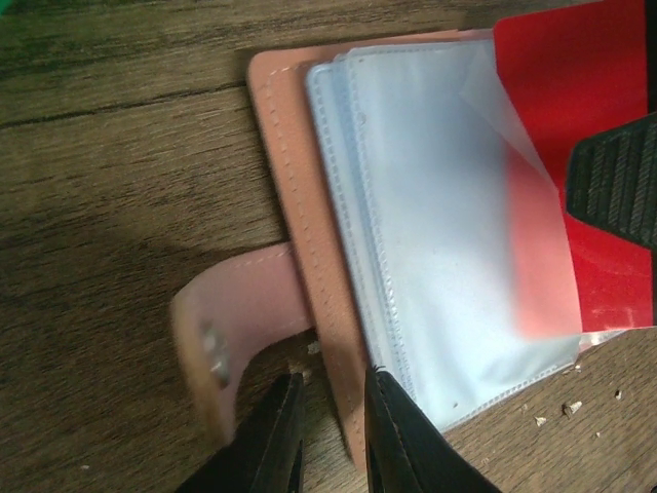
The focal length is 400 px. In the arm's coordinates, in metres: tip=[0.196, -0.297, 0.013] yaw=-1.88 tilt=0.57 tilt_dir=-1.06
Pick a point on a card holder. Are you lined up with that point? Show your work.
Card holder: pixel (418, 148)
Spot straight below the gripper: (327, 389)
Offset right in the image ~ 0.021 m
Offset up in the image ~ 0.059 m
Image right, in the arm's axes = (cos(yaw), sin(yaw)) = (cos(-1.88), sin(-1.88)) = (-0.304, -0.953)
Image up, in the arm's axes = (-sin(yaw), cos(yaw)) = (0.953, -0.304)
Move = offset right * image right + offset up * image up = 0.021 * (-0.304, -0.953) + 0.059 * (0.953, -0.304) = (0.050, -0.038) m
Target = tip + move = (0.196, -0.297) + (0.050, -0.038) = (0.246, -0.335) m
Length of the move = sqrt(0.050**2 + (-0.038)**2) = 0.063 m
Lined up (within 0.02 m)? 0.063 >= 0.02, so no
